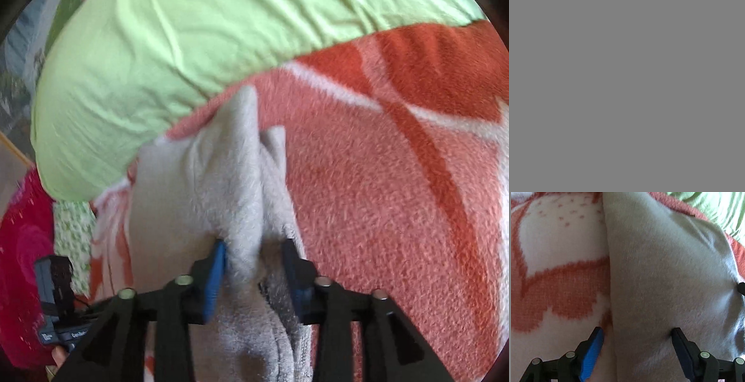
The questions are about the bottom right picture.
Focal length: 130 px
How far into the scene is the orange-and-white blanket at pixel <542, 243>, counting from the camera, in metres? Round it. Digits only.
0.13
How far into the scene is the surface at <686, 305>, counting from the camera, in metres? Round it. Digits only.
0.12
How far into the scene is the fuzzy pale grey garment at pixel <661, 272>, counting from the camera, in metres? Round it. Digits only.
0.13
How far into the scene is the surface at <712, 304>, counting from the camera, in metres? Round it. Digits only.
0.13
